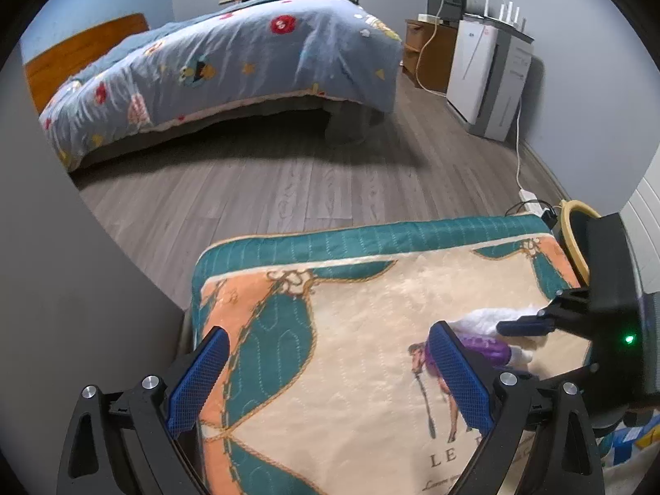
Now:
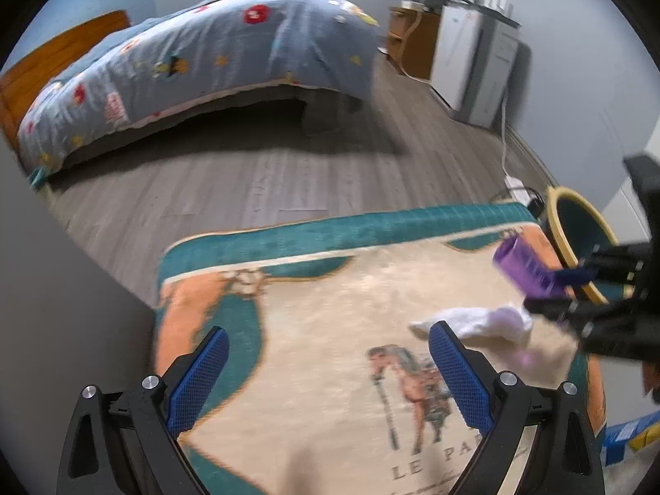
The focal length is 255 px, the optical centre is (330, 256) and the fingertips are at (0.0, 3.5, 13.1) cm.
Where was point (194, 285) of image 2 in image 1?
[241, 284]
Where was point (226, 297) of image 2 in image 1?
[274, 297]
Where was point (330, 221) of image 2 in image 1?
[370, 228]
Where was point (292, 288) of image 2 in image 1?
[339, 288]
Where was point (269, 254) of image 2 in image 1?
[316, 257]
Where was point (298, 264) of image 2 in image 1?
[344, 267]
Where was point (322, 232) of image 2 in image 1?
[365, 238]
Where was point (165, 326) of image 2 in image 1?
[210, 323]
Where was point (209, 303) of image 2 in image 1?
[258, 302]
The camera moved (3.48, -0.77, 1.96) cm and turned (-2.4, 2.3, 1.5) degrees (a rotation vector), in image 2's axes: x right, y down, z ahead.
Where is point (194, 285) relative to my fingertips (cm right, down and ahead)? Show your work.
Same point in image 1: (241, 284)
Lens distortion: too large to triangulate
Depth: about 22.9 cm
Right of the camera: about -13.6 cm
Down from the camera: about 2.9 cm
Offset = (right, down, depth) - fingertips = (-13.6, 2.9, 22.9) - (0.0, 3.5, 13.1) = (-13.6, -0.6, 9.8) cm
Between the fingers? no
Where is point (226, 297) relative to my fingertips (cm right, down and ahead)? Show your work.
Same point in image 1: (274, 297)
Lens distortion: too large to triangulate
Depth: about 22.7 cm
Right of the camera: about -9.9 cm
Down from the camera: about 3.9 cm
Offset = (right, down, depth) - fingertips = (-9.9, 3.9, 22.7) - (0.0, 3.5, 13.1) = (-9.9, 0.4, 9.6) cm
Between the fingers? no
